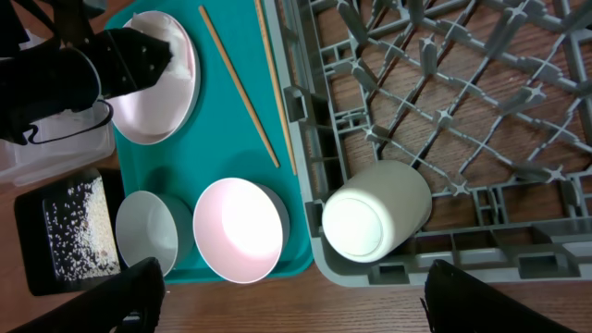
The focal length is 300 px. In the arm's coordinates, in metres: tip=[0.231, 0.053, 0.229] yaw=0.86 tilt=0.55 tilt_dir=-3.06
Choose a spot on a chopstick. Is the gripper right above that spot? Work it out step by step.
Chopstick: pixel (237, 81)
Where the gripper would land: (364, 207)
Gap right in the image ≈ -0.182 m
Gap up in the image ≈ 0.124 m
Image right, in the arm's axes = (cos(yaw), sin(yaw)) = (cos(0.86), sin(0.86)) = (0.652, 0.758)
Image up, in the arm's axes = (-sin(yaw), cos(yaw)) = (-0.758, 0.652)
Move = gap right × image right + gap up × image up = -0.182 × (0.652, 0.758) + 0.124 × (-0.758, 0.652) = (-0.213, -0.057) m
Target = tip + move = (0.231, 0.053) + (-0.213, -0.057) = (0.018, -0.004) m
Distance to move = √((-0.213)² + (-0.057)²) = 0.220 m
Lined up (within 0.02 m)? 0.220 ≥ 0.02, so no
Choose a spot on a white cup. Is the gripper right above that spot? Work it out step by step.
White cup: pixel (376, 211)
Where the gripper would land: (364, 207)
Gap right in the image ≈ 0.008 m
Gap up in the image ≈ -0.003 m
Image right, in the arm's axes = (cos(yaw), sin(yaw)) = (cos(0.86), sin(0.86)) = (0.652, 0.758)
Image up, in the arm's axes = (-sin(yaw), cos(yaw)) = (-0.758, 0.652)
Move = gap right × image right + gap up × image up = 0.008 × (0.652, 0.758) + (-0.003) × (-0.758, 0.652) = (0.007, 0.004) m
Target = tip + move = (0.231, 0.053) + (0.007, 0.004) = (0.238, 0.057) m
Distance to move = √(0.007² + 0.004²) = 0.008 m
Lined up (within 0.02 m)? 0.008 < 0.02, so yes
